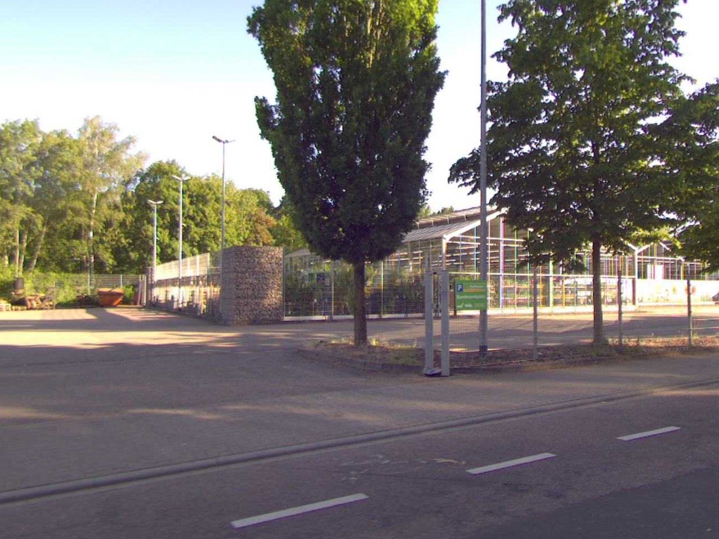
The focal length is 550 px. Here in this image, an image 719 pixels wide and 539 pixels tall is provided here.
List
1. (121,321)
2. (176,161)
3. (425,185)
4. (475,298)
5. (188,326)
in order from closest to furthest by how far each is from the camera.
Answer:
1. (475,298)
2. (425,185)
3. (188,326)
4. (121,321)
5. (176,161)

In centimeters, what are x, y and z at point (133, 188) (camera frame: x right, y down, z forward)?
(-2166, -748, 5429)

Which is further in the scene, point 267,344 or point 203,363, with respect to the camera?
point 267,344

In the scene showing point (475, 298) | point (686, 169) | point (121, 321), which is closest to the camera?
point (475, 298)

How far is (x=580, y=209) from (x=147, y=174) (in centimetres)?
5185

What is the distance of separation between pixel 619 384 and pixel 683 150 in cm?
587

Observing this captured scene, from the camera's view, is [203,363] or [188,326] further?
[188,326]

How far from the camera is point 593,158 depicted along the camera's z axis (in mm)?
11935

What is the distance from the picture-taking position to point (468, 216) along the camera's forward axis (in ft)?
95.4

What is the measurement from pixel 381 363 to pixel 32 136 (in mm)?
49968

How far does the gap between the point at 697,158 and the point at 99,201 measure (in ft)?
166

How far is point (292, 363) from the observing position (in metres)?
9.75

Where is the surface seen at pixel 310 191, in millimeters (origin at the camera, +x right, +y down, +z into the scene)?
(-1039, -1619, 11889)

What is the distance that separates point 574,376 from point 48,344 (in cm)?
1174

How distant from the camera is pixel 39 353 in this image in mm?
11897

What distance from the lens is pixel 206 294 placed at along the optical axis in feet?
90.9

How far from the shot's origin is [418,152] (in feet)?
38.4

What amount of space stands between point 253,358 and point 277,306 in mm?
12217

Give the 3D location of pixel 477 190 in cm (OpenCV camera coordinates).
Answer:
(228, -146, 1047)

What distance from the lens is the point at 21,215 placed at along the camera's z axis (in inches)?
2193

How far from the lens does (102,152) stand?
53.8 metres

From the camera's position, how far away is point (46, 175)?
5178 centimetres

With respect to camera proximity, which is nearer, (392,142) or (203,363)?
(203,363)
